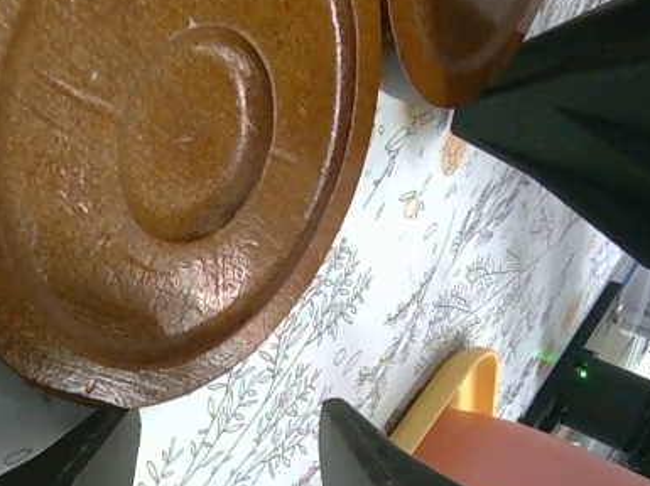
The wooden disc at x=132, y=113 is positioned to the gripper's left.
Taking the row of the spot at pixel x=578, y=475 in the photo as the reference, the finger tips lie above it.
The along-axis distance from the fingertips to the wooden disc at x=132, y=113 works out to 15 millimeters.
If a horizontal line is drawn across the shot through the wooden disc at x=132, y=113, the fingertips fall below it.
